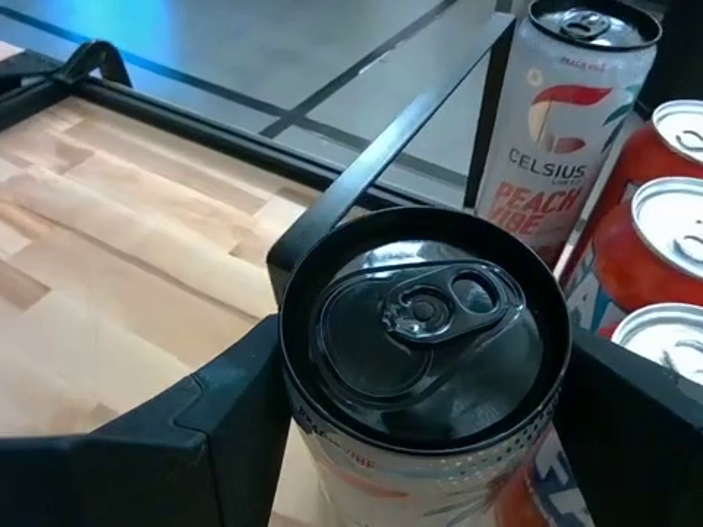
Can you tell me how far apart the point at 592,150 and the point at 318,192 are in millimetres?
256

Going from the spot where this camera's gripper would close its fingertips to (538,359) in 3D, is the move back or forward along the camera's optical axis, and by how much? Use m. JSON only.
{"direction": "back", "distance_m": 0.024}

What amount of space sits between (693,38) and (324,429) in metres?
2.257

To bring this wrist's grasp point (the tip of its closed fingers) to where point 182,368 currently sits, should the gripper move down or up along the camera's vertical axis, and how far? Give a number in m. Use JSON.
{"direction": "down", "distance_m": 0.048}

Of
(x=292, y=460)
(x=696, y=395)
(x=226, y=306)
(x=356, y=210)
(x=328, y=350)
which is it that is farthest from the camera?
(x=356, y=210)

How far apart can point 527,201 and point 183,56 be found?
8.088 ft

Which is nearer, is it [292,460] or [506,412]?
[506,412]

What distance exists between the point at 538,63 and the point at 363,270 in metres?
0.144

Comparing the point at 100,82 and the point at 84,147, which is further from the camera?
the point at 100,82

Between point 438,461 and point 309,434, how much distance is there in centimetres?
2.5

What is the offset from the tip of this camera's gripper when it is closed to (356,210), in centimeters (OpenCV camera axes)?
(-1.4, -6.2, 29.2)

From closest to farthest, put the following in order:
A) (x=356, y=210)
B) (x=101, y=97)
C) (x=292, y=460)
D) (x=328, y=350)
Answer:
1. (x=328, y=350)
2. (x=292, y=460)
3. (x=356, y=210)
4. (x=101, y=97)

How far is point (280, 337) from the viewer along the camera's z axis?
3.43 inches

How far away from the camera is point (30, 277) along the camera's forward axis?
359 mm

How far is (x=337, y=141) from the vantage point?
1859 millimetres

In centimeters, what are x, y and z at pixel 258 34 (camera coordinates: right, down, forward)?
(-47.7, -118.6, 248.8)

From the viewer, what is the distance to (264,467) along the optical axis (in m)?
0.081

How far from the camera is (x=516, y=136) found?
8.45 inches

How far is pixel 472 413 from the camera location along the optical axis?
0.079 m

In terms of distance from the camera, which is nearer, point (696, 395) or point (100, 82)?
point (696, 395)

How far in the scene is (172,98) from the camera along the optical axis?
2064 mm

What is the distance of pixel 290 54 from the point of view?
2344 millimetres

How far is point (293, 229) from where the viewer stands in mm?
138

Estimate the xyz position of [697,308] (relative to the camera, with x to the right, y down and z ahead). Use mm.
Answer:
(101, 13, 130)

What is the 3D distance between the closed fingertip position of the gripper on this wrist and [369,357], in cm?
2.7

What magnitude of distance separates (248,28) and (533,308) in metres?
2.809

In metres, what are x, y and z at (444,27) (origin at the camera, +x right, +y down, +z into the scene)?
(0.511, -1.294, 2.558)
